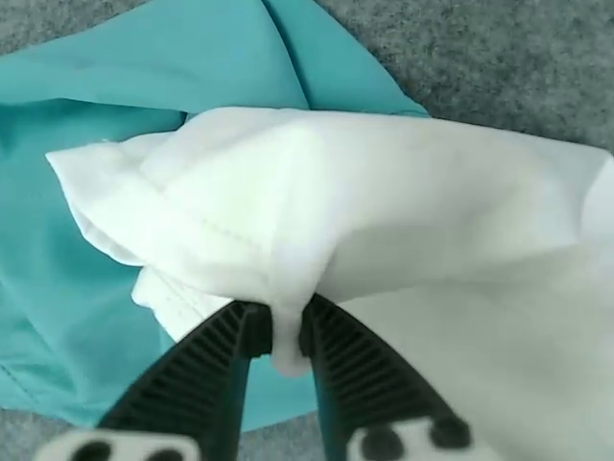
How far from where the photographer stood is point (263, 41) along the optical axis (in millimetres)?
155

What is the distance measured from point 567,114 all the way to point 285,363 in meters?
0.15

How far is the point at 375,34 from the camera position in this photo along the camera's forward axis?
0.632 ft

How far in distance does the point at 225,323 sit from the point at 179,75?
9.2 centimetres

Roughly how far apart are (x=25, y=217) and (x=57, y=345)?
53mm

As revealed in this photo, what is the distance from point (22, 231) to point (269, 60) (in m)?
0.12

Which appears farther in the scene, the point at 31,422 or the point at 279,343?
the point at 31,422

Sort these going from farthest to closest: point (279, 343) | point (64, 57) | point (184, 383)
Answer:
1. point (64, 57)
2. point (279, 343)
3. point (184, 383)

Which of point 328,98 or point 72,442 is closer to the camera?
point 72,442

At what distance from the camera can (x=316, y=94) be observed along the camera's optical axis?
0.543 feet

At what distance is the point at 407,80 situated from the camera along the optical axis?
18.9 cm

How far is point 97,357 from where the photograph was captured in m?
0.18

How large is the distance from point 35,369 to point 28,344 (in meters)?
0.01

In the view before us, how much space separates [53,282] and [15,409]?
6.9cm

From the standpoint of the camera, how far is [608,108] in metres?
0.18

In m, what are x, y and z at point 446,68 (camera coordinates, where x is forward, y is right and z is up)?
(0.188, 0.061, 0.071)

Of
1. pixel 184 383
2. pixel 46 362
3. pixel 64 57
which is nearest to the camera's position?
pixel 184 383

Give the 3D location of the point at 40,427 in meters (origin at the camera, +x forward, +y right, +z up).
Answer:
(0.189, -0.115, -0.085)

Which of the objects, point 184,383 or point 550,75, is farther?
point 550,75

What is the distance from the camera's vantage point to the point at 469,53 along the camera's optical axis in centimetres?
18.8

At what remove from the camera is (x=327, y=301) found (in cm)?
12.4

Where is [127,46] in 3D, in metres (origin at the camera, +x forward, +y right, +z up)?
(0.162, -0.066, 0.069)

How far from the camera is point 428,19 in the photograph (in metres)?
0.19
